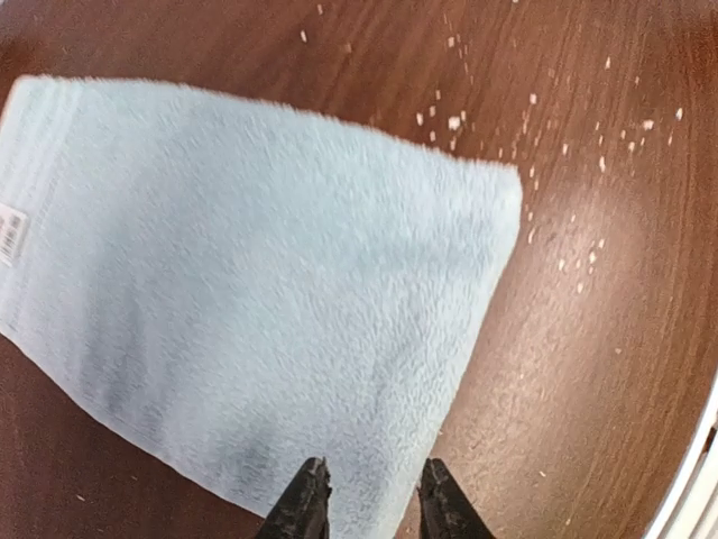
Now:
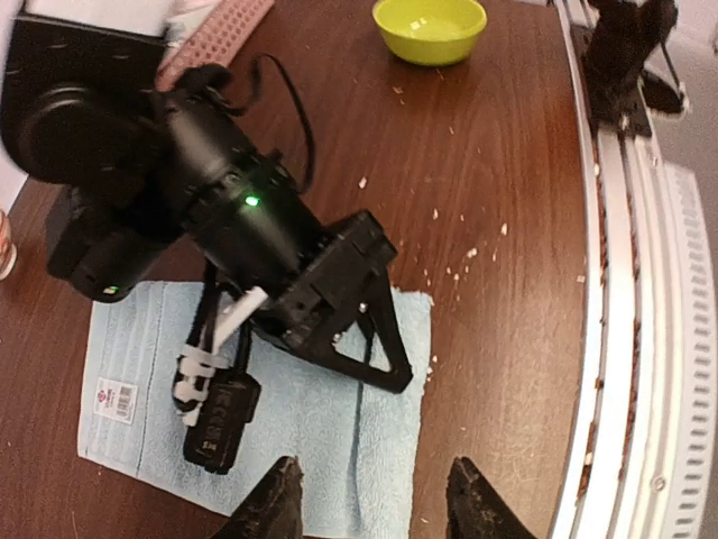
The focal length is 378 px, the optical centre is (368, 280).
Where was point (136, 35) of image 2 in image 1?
moved
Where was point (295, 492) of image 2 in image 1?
on the gripper
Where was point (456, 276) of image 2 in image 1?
[630, 145]
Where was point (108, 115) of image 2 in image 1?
moved
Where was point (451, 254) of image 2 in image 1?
[626, 116]
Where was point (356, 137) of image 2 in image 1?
out of view
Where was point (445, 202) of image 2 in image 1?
[618, 56]
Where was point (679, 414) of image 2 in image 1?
out of view
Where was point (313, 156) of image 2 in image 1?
out of view
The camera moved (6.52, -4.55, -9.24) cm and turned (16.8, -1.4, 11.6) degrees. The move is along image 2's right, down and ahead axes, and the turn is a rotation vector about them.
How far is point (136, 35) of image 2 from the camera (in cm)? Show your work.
Match in image 1: it moved, so can't triangulate
Depth ≈ 8.8 cm
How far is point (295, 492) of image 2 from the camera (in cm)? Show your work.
Match in image 1: it moves with the camera, so can't triangulate
Depth ≈ 8.1 cm
